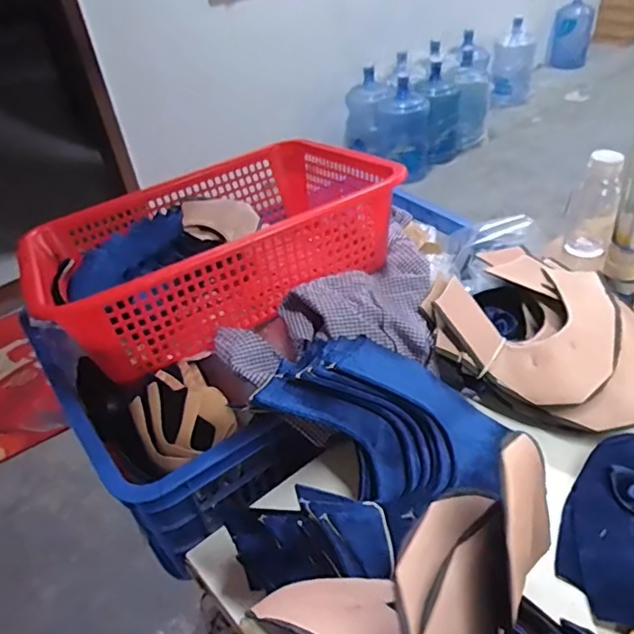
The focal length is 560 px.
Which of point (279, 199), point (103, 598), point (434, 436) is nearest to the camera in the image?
point (434, 436)

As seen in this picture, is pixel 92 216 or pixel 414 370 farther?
pixel 92 216

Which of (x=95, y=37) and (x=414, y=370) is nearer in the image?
(x=414, y=370)

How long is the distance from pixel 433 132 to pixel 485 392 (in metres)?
2.162

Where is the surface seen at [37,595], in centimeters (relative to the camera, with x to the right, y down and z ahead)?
(-62.9, 62.9, 125.1)

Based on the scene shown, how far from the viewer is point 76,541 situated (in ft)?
4.375

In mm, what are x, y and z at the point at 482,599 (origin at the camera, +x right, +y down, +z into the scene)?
(87, 148, 283)

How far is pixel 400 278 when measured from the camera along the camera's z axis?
0.654 metres

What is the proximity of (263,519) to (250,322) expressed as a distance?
0.774ft

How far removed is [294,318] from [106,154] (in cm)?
185.2

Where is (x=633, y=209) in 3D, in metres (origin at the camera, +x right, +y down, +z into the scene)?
(0.329, -0.111, 0.575)

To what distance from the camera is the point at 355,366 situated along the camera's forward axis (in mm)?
544

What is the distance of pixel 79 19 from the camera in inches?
66.82

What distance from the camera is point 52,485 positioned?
4.729 feet

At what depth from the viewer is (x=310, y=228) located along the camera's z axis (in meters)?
0.592

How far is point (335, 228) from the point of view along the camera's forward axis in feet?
1.995

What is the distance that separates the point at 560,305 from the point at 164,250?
460 millimetres

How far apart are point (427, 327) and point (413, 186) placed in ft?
6.566

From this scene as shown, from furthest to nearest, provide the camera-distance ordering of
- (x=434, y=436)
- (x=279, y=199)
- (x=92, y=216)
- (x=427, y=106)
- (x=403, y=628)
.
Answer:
(x=427, y=106)
(x=279, y=199)
(x=92, y=216)
(x=434, y=436)
(x=403, y=628)

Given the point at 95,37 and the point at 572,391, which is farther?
the point at 95,37

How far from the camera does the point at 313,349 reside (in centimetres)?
55.1

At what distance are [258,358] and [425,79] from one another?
7.477ft

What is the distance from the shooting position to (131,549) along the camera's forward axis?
51.41 inches
